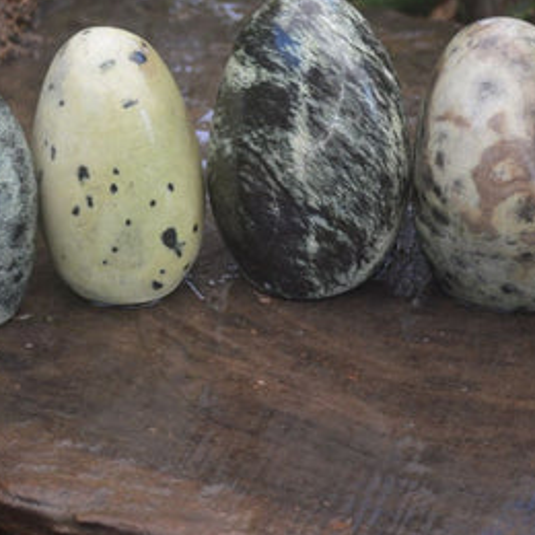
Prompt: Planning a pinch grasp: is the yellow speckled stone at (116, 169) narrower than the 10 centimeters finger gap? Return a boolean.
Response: true

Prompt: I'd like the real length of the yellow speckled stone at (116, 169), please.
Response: 10.7 centimeters or so.

